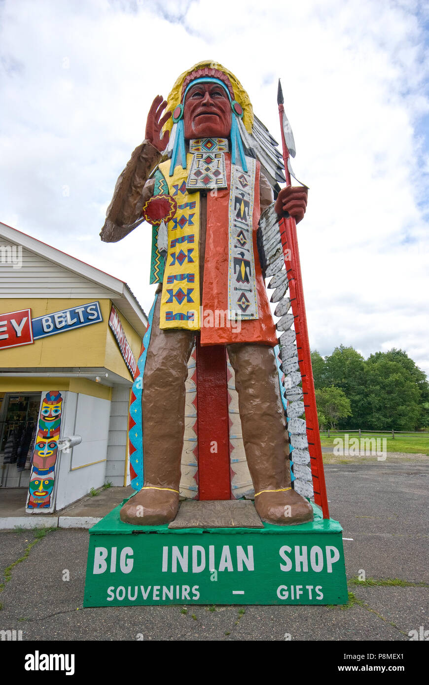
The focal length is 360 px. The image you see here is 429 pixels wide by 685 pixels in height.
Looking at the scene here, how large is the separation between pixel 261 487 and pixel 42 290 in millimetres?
4495

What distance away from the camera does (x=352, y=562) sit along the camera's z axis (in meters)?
3.05

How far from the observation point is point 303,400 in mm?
2408

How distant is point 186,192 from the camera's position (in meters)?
3.08

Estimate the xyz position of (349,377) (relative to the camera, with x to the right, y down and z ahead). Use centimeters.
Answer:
(1588, 408, 4175)

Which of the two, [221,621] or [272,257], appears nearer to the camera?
[221,621]

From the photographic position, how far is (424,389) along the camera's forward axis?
1793 inches

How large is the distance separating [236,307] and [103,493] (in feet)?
16.9

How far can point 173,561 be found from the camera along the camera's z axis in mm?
2135

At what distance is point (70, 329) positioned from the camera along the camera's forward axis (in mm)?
5234

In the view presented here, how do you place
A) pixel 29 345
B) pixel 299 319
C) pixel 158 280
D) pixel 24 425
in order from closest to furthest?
1. pixel 299 319
2. pixel 158 280
3. pixel 29 345
4. pixel 24 425

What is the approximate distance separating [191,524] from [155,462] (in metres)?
0.51

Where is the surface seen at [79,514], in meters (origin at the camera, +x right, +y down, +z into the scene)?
(-1.82, 2.31, 4.79)

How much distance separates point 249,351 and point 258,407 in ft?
1.39

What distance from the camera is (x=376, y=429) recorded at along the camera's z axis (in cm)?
3497

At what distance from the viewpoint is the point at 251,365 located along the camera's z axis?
2.68 m

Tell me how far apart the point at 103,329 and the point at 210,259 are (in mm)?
2981

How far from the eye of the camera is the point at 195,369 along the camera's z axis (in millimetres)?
3318

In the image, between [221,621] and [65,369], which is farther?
[65,369]

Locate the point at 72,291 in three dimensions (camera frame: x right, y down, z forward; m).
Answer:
(-2.17, -0.79, 5.45)

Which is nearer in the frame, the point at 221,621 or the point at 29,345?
the point at 221,621

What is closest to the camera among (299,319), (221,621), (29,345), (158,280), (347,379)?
(221,621)
